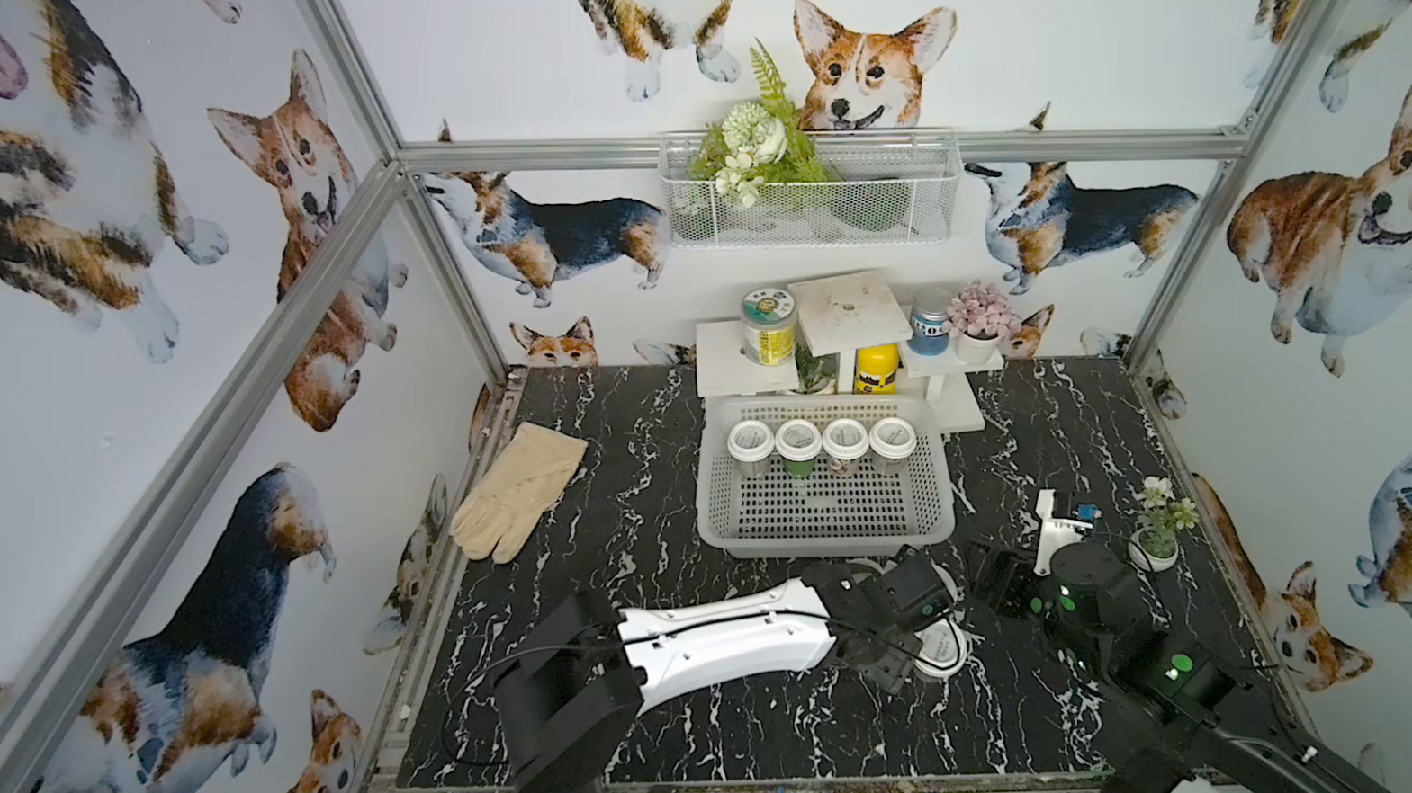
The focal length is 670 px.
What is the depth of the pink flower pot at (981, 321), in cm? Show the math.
Endpoints: (956, 346), (1006, 296)
Physical size ≈ 9.6 cm
Apparent size = √((1006 − 956)² + (346 − 296)²) = 71 px
Distance = focal length × physical size / apparent size = 670 × 9.6 / 71 = 90.6 cm
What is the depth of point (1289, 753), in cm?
49.6
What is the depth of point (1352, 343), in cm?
82.5
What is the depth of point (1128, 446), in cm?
112.2
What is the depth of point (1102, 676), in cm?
57.5
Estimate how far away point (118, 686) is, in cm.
54.8
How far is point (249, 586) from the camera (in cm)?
68.7
